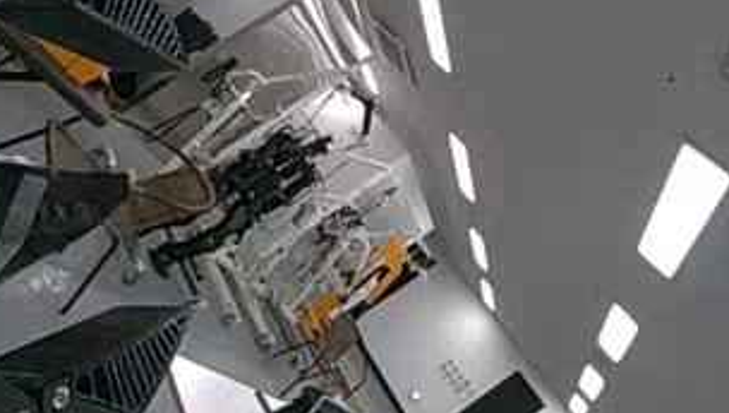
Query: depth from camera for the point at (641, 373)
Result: 486 cm.
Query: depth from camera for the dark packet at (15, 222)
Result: 17 cm.
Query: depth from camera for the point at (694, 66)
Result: 215 cm.
